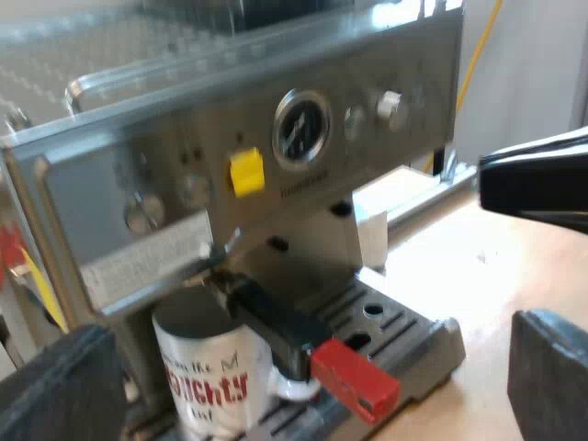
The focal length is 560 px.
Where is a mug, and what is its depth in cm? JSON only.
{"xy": [225, 380], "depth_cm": 39.4}
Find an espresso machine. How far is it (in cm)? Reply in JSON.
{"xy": [186, 164], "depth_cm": 27.6}
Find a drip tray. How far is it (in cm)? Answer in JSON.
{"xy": [419, 349], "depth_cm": 48.6}
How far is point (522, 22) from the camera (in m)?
1.322
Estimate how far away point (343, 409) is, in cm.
43.9
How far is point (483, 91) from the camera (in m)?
1.484
